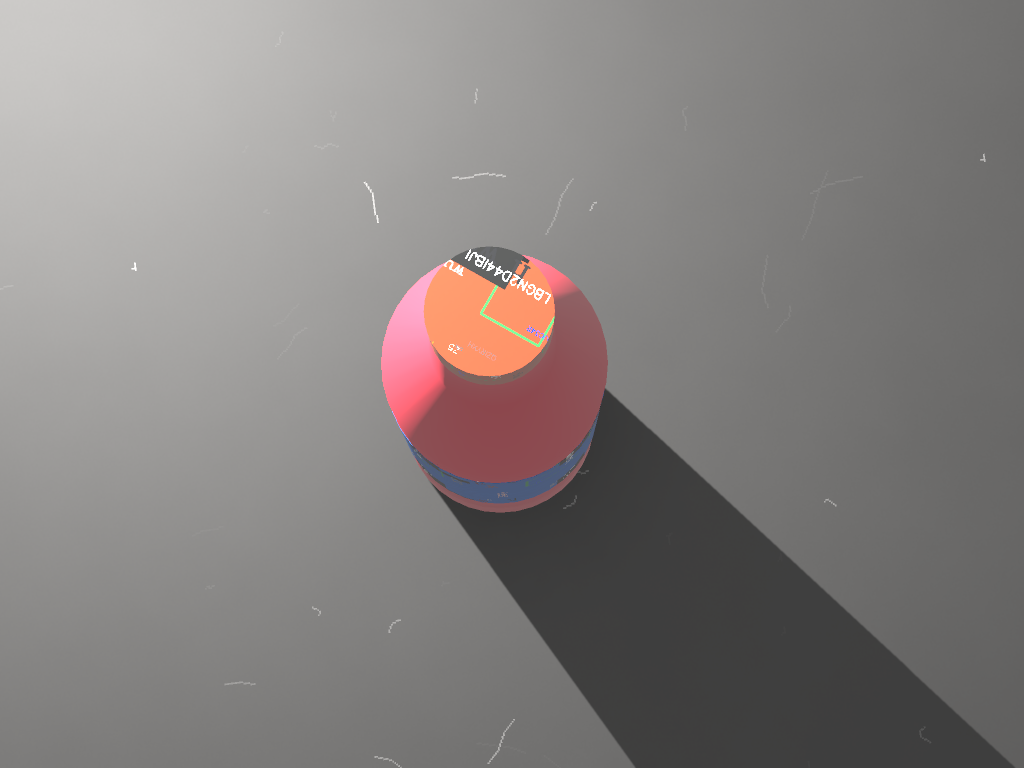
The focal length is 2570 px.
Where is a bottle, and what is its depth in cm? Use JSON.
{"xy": [496, 378], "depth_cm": 59.0}
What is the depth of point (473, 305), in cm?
58.7
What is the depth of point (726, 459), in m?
0.814
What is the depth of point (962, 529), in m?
0.811
